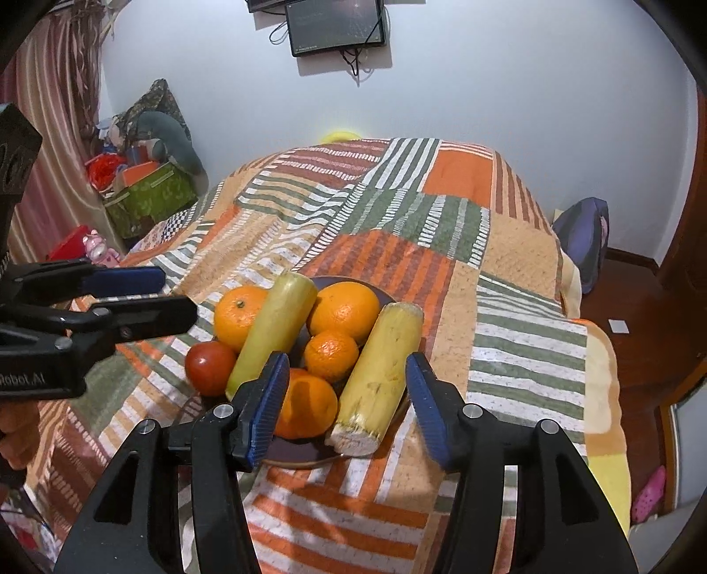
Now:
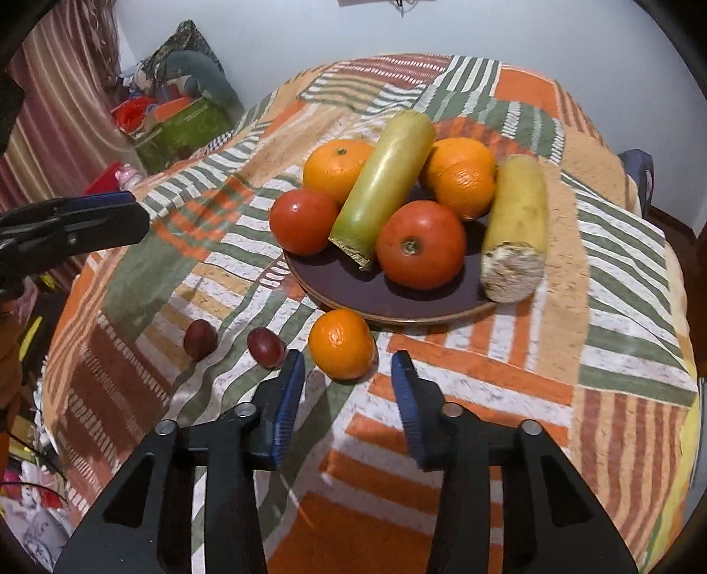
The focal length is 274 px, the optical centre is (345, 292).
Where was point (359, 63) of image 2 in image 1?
[298, 157]
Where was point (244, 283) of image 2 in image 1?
[174, 408]
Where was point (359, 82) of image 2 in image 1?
[292, 183]
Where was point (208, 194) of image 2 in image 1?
hidden
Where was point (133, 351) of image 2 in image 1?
[97, 444]
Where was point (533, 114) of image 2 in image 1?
[457, 211]
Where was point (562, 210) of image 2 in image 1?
[457, 339]
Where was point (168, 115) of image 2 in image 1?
[135, 180]
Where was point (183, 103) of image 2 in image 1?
[150, 167]
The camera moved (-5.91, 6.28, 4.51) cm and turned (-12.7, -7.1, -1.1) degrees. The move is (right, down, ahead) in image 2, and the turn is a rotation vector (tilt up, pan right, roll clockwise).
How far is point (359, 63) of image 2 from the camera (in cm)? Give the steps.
Same point in image 1: (298, 157)
Lens distortion: too large to triangulate
Depth ≈ 38.6 cm
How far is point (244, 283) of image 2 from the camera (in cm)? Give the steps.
Same point in image 1: (174, 408)
Lens distortion: too large to triangulate
Depth ≈ 19.6 cm
